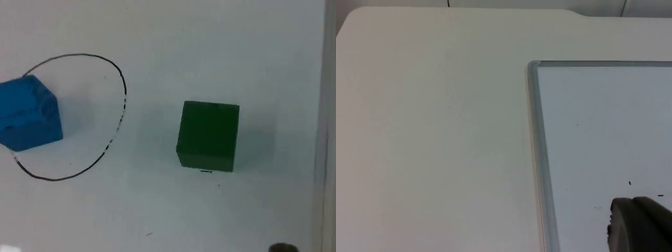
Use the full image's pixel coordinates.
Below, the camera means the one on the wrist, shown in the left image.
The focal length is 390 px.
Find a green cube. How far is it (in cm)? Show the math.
Pixel: (208, 135)
Edge pixels: (179, 132), (235, 139)
Span in the image = sqrt((235 - 179)^2 + (139 - 132)^2) = 56 px
True span ≈ 4.8 cm
Distance = focal length * true span / span in the image = 390 * 4.8 / 56 = 33.4 cm
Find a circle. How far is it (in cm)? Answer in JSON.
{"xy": [122, 107], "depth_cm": 40.0}
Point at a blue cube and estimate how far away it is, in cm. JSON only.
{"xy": [29, 113], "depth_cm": 34.8}
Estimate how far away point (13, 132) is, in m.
0.353
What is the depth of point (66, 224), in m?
0.367
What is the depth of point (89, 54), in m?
0.422
